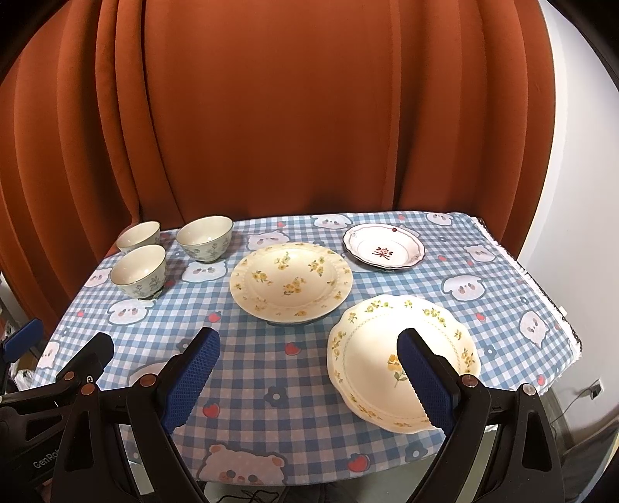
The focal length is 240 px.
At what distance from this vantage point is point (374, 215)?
0.64 m

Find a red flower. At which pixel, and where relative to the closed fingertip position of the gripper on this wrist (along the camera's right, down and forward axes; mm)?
[382, 247], offset (167, -76, 385)

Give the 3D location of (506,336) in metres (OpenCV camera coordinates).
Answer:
(0.358, 0.126, 0.303)

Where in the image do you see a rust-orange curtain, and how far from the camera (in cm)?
[309,115], 47.4 cm

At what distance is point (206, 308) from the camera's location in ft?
1.24

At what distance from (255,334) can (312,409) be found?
143 millimetres

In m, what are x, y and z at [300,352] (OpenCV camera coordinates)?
(-0.011, 0.121, 0.316)

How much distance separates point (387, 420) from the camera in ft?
0.68

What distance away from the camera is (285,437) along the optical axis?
8.58 inches

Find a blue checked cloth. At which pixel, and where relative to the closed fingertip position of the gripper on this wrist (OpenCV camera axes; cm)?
[305, 371], offset (-0.4, 10.2, 16.2)

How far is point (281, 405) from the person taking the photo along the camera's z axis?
25.2cm

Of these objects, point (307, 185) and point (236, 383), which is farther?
point (307, 185)

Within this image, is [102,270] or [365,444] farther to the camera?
[102,270]

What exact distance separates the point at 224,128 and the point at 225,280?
13.85 inches

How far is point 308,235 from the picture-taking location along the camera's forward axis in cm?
57.2

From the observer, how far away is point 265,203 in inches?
24.27

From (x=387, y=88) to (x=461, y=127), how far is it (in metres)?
0.27

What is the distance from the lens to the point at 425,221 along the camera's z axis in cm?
63.0

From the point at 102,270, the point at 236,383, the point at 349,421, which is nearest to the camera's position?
the point at 349,421

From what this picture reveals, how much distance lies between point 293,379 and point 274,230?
1.311ft

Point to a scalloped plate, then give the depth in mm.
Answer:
[371,348], 308 mm
